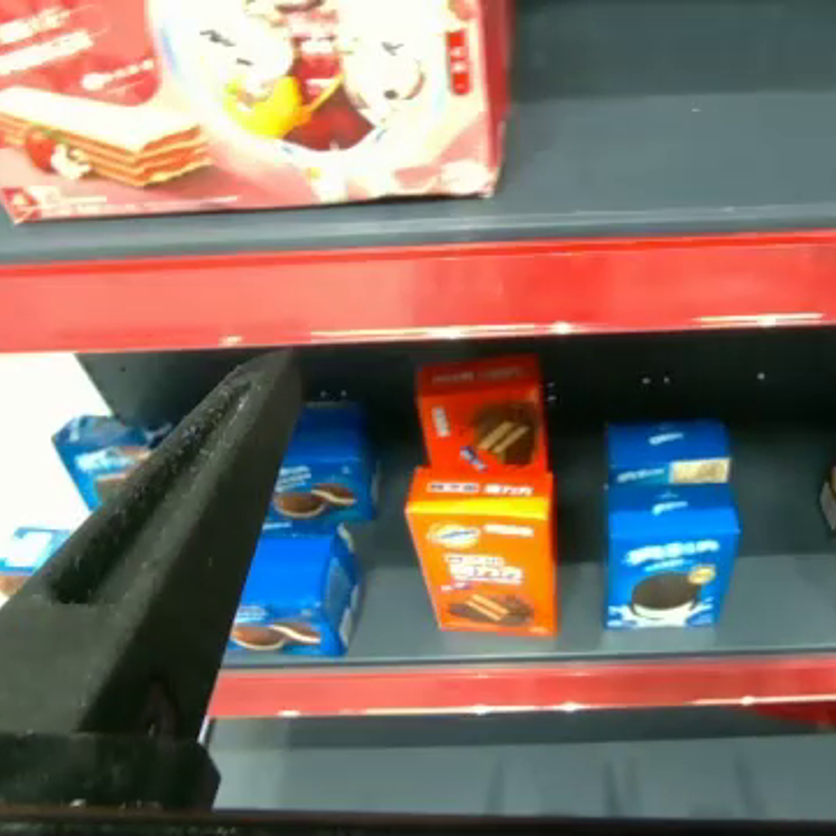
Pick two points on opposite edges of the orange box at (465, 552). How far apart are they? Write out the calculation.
Physical size ≈ 9.9 cm
Opposite edges: (419, 552), (551, 552)
Size in the image = 551 − 419 = 132 px
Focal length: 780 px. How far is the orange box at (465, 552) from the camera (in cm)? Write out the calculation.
Distance from the camera = focal length × physical size / size in the image = 780 × 9.9 / 132 = 58.5 cm
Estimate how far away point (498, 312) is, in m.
0.339
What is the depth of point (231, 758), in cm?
95.3
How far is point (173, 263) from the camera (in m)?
0.335
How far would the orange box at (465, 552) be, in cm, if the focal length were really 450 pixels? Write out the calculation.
Distance from the camera = focal length × physical size / size in the image = 450 × 9.9 / 132 = 33.8 cm
